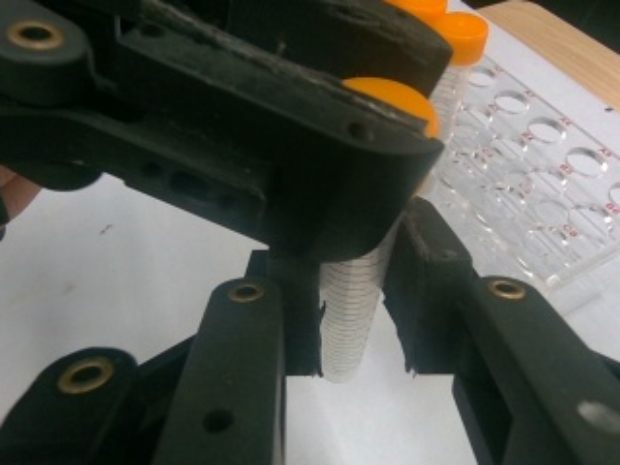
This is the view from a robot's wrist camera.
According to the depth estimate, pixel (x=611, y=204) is 6.6 inches from the camera.
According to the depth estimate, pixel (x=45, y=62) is 2.6 inches from the camera.
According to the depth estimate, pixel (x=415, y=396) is 7.6 inches from the camera.
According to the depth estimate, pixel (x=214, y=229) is 9.9 inches from the camera.
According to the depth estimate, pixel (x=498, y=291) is 2.8 inches from the camera.
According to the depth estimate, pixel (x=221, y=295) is 2.9 inches from the camera.
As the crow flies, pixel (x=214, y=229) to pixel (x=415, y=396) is 5.6 inches.
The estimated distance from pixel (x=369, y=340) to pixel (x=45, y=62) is 7.1 inches.
